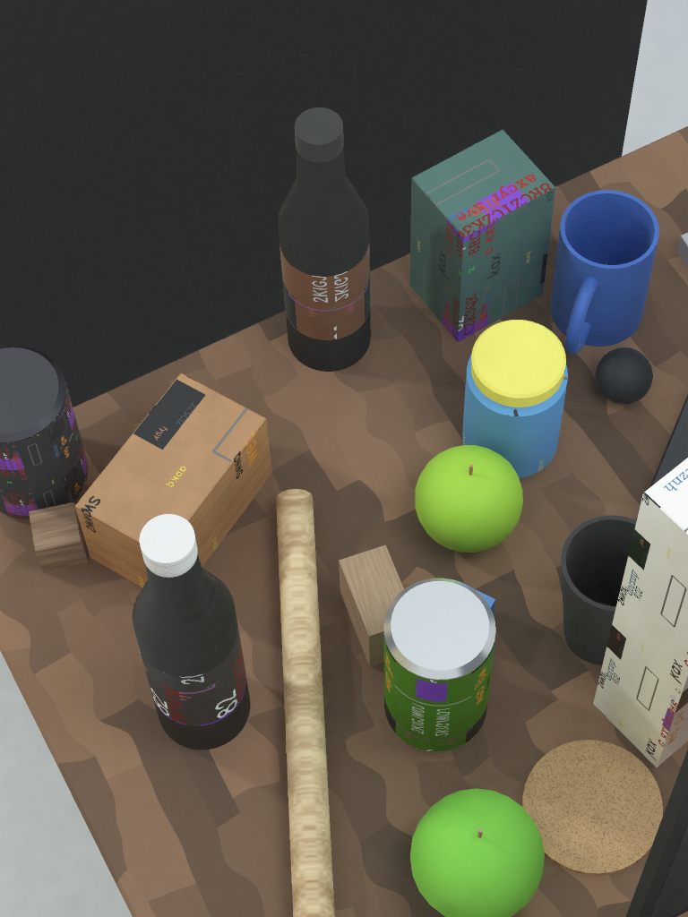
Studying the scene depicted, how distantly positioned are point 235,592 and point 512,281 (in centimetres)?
29.8

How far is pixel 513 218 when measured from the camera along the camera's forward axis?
125.7cm

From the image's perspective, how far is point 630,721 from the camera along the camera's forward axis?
1.167 m

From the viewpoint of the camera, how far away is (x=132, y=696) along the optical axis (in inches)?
47.68

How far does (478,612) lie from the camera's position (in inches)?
43.36

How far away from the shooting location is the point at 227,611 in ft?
3.537

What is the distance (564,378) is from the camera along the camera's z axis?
1.222 meters

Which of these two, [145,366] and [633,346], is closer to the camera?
[633,346]

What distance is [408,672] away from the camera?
1090 mm

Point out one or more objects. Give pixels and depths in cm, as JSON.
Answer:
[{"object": "jar", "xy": [516, 394], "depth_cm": 119.6}, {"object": "bottle", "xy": [324, 251], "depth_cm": 121.4}]

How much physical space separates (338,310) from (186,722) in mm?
304

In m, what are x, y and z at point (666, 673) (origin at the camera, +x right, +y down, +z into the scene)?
(0.186, 0.124, 1.078)

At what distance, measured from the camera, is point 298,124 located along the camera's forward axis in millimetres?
1152

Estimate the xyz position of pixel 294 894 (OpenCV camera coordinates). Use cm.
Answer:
(-3.0, 26.2, 112.3)

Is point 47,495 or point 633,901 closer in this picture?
point 633,901

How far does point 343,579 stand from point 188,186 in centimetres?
64.2

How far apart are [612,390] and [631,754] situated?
0.259 meters

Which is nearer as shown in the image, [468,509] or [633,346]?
[468,509]
